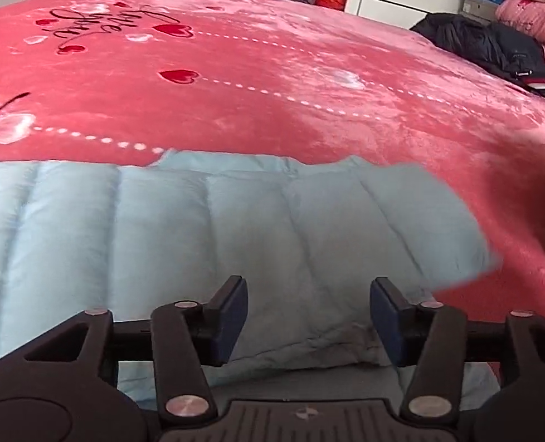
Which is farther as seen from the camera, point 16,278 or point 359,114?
point 359,114

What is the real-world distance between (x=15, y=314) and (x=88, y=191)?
0.253ft

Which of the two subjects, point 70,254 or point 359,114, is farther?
point 359,114

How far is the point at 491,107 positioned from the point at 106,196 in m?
0.717

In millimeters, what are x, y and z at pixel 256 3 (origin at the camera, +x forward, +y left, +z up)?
(1130, 59, 650)

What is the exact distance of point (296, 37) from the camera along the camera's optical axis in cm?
81.2

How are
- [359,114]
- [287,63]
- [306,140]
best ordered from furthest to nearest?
[287,63], [359,114], [306,140]

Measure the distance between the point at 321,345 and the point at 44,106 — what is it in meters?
0.379

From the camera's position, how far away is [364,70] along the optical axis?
2.232 ft

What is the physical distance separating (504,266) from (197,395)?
0.330 meters

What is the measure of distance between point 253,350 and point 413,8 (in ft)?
8.135

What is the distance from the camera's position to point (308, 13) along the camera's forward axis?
3.761 feet

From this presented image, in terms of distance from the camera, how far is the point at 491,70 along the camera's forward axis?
107.5 centimetres

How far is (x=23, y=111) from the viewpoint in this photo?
37.2 cm

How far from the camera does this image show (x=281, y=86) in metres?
0.532

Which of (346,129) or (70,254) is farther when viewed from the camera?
(346,129)

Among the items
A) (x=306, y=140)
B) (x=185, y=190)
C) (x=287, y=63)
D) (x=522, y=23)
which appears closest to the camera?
(x=185, y=190)

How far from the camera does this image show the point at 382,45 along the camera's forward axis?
3.053 feet

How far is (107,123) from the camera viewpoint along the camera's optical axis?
1.239 ft

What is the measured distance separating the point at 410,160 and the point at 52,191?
0.363 m

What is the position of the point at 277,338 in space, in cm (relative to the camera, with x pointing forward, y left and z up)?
(17.8, -0.2, -5.2)

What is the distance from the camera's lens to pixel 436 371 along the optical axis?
70 mm

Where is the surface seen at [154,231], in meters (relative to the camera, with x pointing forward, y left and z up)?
(0.195, 0.057, -0.006)
